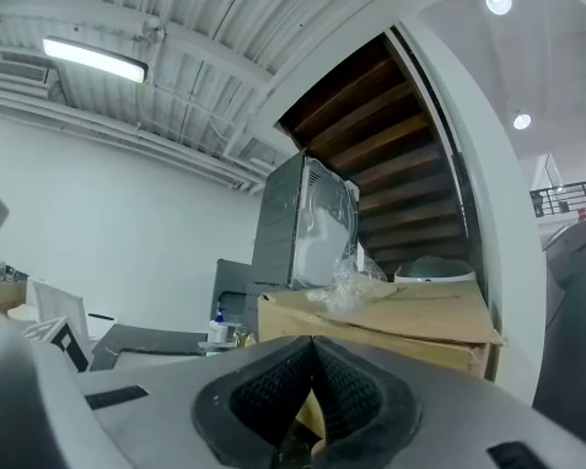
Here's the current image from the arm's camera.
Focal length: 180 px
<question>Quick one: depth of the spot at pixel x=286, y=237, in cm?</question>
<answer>about 101.2 cm</answer>
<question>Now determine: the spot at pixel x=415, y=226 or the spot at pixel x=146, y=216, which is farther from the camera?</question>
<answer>the spot at pixel x=146, y=216</answer>
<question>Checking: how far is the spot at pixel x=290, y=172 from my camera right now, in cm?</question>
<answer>about 117.7 cm</answer>
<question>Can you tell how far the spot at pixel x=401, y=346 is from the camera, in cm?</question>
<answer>about 17.8 cm</answer>
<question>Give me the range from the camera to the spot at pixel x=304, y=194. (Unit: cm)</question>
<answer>about 104.1 cm</answer>
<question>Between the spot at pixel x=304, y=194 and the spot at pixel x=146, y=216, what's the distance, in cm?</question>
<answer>about 218.4 cm</answer>
